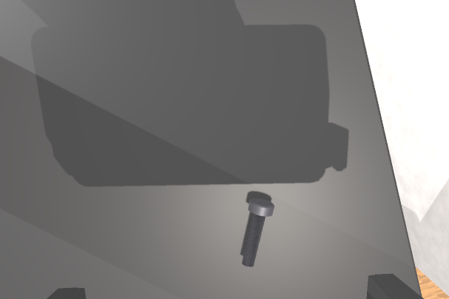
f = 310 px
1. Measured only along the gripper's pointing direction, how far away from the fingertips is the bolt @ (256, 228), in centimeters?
The approach depth from the fingertips to the bolt @ (256, 228) is about 7.1 cm.
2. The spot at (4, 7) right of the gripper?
No.
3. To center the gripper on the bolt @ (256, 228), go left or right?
For alignment with the bolt @ (256, 228), the direction of travel is right.
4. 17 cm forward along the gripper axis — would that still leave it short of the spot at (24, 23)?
No.
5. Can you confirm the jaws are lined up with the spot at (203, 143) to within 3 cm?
No.
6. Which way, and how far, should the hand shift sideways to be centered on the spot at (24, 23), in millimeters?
The lateral offset of the spot at (24, 23) from the gripper fingertips is 108 mm left.
